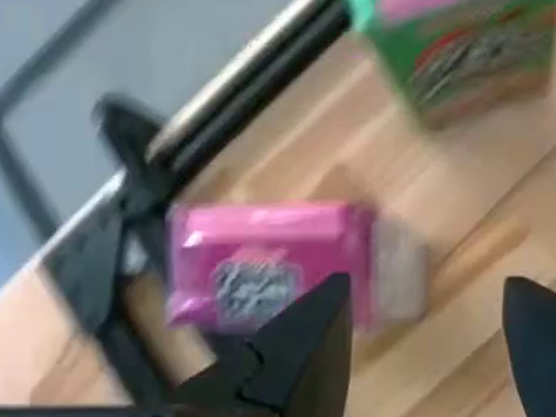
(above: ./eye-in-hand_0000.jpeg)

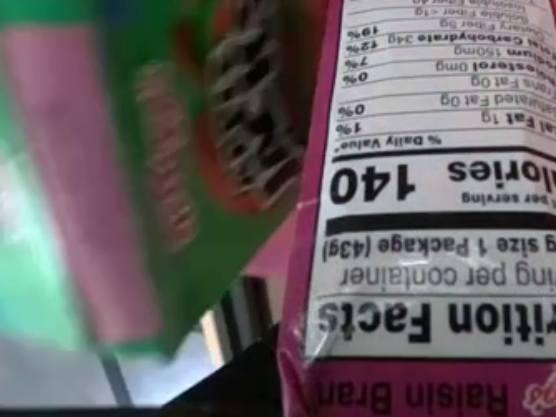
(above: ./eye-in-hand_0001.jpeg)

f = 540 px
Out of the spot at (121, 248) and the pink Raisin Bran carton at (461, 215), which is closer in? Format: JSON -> {"answer": "pink Raisin Bran carton at (461, 215)"}
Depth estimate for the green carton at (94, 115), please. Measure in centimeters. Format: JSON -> {"answer_cm": 8}
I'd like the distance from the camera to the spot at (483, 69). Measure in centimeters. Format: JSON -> {"answer_cm": 8}
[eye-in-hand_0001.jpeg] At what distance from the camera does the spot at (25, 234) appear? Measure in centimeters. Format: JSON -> {"answer_cm": 10}
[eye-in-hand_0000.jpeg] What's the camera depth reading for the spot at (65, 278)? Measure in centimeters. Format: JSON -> {"answer_cm": 35}
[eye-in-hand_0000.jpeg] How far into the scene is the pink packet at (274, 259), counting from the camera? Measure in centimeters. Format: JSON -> {"answer_cm": 17}
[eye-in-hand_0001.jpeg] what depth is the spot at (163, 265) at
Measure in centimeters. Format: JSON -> {"answer_cm": 10}
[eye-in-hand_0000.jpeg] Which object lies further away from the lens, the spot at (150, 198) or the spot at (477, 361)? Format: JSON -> {"answer": "spot at (150, 198)"}
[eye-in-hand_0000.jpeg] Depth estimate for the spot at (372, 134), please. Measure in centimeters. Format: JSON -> {"answer_cm": 30}
